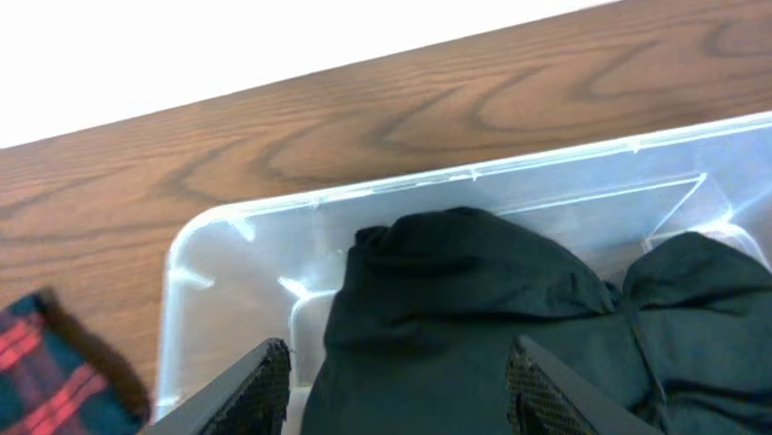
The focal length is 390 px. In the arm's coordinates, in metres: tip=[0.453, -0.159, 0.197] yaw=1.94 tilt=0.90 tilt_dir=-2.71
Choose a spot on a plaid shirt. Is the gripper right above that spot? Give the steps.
Plaid shirt: pixel (57, 396)
Spot straight below the gripper: (403, 383)
Error right in the picture: about -0.255 m
Error up in the picture: about -0.008 m
Picture right, in the arm's axes = (cos(yaw), sin(yaw)) = (cos(1.94), sin(1.94)) = (-0.361, 0.933)
Picture up, in the arm's axes = (-sin(yaw), cos(yaw)) = (-0.933, -0.361)
Move = error right * picture right + error up * picture up = -0.255 * (-0.361, 0.933) + (-0.008) * (-0.933, -0.361) = (0.100, -0.235) m
New position = tip + move = (0.453, -0.159) + (0.100, -0.235) = (0.553, -0.394) m
Distance to move = sqrt(0.100^2 + (-0.235)^2) = 0.255 m
Lined up (within 0.02 m)? 0.255 >= 0.02, so no
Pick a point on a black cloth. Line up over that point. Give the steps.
Black cloth: pixel (462, 283)
Spot straight below the gripper: (403, 383)
Error right in the picture: about 0.034 m
Error up in the picture: about 0.051 m
Picture right, in the arm's axes = (cos(yaw), sin(yaw)) = (cos(1.94), sin(1.94)) = (-0.361, 0.933)
Picture up, in the arm's axes = (-sin(yaw), cos(yaw)) = (-0.933, -0.361)
Move = error right * picture right + error up * picture up = 0.034 * (-0.361, 0.933) + 0.051 * (-0.933, -0.361) = (-0.060, 0.013) m
New position = tip + move = (0.453, -0.159) + (-0.060, 0.013) = (0.393, -0.146) m
Distance to move = sqrt((-0.060)^2 + 0.013^2) = 0.061 m
Lined up before the move (within 0.02 m)? 0.061 >= 0.02, so no
